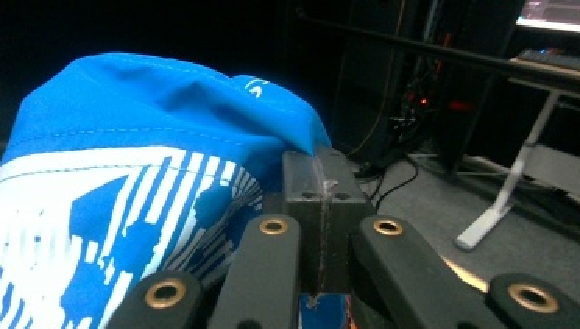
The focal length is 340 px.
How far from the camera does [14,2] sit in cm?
81.6

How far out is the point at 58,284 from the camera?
82mm

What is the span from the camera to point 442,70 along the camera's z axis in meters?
1.898

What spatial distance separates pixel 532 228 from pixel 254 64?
1.468m

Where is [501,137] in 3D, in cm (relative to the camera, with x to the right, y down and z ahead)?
(113.2, -14.3, 185.2)

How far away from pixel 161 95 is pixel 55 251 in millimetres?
57

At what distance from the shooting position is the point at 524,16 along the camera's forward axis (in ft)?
4.324

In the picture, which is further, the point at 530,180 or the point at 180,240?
the point at 530,180

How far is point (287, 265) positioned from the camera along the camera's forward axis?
63mm

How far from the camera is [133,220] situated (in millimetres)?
90

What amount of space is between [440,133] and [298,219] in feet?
6.648

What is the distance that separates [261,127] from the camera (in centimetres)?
12.1

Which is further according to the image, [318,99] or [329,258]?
[318,99]

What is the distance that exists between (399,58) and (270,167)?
4.938 feet

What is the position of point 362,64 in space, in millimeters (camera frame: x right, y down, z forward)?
(331, -459, 1562)

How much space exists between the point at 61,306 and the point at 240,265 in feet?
0.173

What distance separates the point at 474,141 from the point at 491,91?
596 mm

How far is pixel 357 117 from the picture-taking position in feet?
5.535

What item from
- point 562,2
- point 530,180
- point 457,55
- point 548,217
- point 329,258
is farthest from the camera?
point 530,180

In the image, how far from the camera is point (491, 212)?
1.627 meters

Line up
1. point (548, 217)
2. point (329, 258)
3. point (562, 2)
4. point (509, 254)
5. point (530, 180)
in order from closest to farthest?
point (329, 258)
point (562, 2)
point (509, 254)
point (548, 217)
point (530, 180)

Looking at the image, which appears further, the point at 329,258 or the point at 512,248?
the point at 512,248

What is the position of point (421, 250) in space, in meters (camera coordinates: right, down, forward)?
(0.026, 0.017, 0.068)
